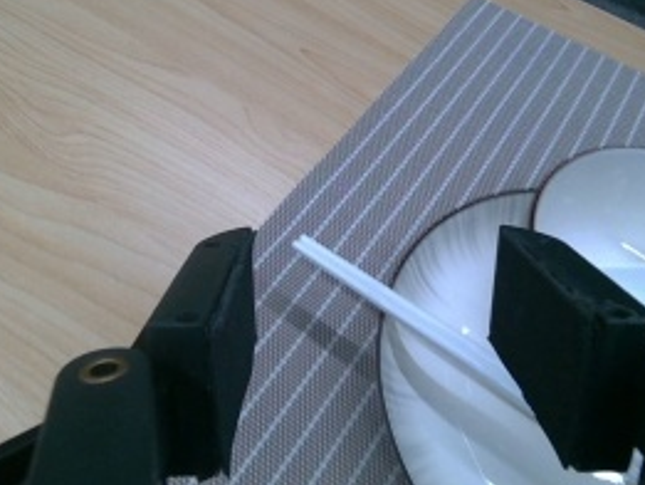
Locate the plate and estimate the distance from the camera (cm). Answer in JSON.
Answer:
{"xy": [426, 429], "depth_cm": 21.7}

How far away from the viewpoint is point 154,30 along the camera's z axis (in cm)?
33.6

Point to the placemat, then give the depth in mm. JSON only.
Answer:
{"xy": [500, 95], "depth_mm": 333}

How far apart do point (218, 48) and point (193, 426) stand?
30.2 centimetres

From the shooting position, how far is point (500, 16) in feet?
1.22

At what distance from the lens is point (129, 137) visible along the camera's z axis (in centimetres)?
29.2

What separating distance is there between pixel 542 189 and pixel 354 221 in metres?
0.10

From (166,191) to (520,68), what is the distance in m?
0.24

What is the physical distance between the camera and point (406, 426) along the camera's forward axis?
0.685 ft

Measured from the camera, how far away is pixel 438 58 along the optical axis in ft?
1.13

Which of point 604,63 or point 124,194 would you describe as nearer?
point 124,194

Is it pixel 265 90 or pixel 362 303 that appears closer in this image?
pixel 362 303

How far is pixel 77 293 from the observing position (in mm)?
245

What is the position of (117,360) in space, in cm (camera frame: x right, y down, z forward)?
(-2.5, 1.4, 6.6)

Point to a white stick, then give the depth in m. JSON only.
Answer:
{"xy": [352, 270], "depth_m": 0.223}

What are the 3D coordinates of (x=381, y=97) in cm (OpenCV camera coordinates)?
(3.6, -8.8, 32.3)

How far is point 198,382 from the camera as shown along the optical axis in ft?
0.23

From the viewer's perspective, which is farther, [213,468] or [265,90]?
[265,90]

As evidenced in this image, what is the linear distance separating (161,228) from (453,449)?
0.17 metres

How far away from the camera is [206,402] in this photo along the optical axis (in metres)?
0.07
